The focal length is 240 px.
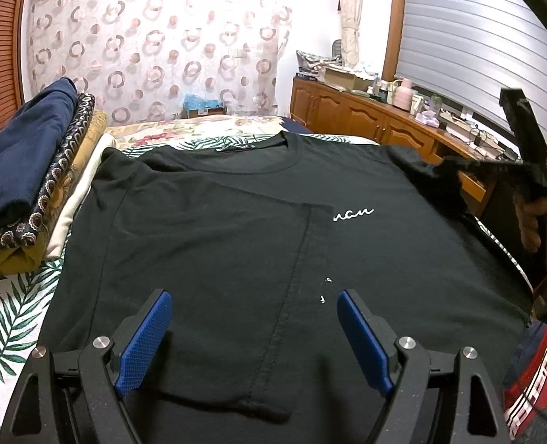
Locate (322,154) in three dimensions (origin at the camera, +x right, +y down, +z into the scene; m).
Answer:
(0.073, -0.098, 0.346)

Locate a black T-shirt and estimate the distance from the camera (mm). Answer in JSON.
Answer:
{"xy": [220, 240], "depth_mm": 184}

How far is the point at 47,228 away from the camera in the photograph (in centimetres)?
13.5

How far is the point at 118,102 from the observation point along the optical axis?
4.847 ft

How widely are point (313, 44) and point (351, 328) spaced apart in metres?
2.458

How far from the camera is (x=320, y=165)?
316 mm

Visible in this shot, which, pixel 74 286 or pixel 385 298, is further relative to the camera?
pixel 385 298

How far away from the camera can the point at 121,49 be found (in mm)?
1223

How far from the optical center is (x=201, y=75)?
165.8 centimetres

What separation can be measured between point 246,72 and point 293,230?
2.021m

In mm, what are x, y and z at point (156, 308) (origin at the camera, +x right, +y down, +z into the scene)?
(-49, 37, 91)

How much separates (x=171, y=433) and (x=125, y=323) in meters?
0.063

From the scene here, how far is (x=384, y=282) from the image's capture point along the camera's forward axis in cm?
17.6

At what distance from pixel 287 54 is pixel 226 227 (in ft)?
7.296

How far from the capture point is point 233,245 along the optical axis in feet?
0.597

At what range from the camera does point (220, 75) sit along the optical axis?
5.619ft

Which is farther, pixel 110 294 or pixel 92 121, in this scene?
pixel 92 121

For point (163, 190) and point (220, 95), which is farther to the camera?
point (220, 95)
